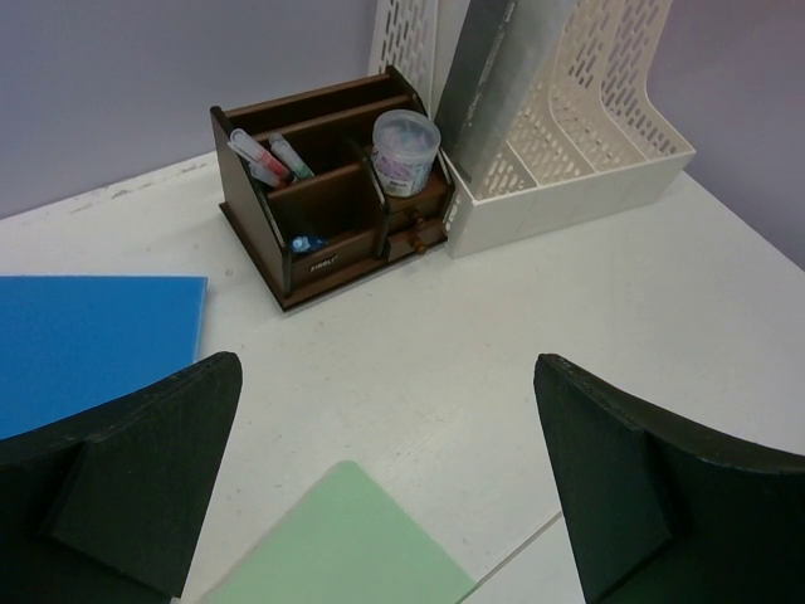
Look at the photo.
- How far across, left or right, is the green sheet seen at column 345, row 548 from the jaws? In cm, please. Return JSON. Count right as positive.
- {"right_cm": -4.1}
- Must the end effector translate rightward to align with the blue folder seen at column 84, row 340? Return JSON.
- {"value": false}
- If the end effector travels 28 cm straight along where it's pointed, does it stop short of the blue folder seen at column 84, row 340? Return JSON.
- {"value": false}
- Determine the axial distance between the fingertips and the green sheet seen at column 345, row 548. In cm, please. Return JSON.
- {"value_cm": 1.3}
